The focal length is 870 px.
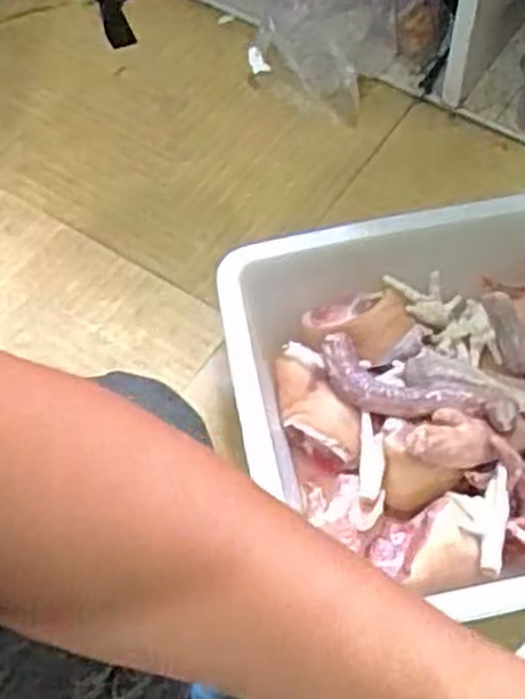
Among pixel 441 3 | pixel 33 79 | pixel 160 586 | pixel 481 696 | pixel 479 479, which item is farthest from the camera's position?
pixel 33 79

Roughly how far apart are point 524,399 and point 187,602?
626 mm

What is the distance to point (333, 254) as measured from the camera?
879 mm

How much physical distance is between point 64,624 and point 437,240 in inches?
25.31

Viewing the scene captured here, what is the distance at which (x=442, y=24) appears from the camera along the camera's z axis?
1028 millimetres

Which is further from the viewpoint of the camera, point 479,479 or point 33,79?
point 33,79

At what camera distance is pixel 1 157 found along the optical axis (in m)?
1.128

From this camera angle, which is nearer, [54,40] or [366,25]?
[366,25]

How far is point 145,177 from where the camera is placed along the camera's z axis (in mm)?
1106

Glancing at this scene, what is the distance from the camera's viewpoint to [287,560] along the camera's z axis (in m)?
0.303

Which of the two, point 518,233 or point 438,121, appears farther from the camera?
point 438,121

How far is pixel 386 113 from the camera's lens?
109.7 cm

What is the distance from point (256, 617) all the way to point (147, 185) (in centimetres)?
86.4

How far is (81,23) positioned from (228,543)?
42.46 inches

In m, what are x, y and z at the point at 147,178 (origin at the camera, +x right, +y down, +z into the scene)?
(-0.146, -0.219, 1.103)

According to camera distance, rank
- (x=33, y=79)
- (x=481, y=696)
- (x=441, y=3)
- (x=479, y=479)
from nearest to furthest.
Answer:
(x=481, y=696) → (x=479, y=479) → (x=441, y=3) → (x=33, y=79)

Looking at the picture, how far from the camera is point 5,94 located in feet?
3.936

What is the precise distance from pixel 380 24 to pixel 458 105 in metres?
0.142

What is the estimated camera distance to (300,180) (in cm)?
107.5

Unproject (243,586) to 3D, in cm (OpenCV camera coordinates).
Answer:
(-0.6, 7.8, 29.9)

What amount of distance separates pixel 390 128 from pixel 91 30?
0.459 m

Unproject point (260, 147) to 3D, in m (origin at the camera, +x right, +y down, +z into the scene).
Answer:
(-0.002, -0.259, 1.096)

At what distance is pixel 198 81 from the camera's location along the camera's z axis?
1.159 m
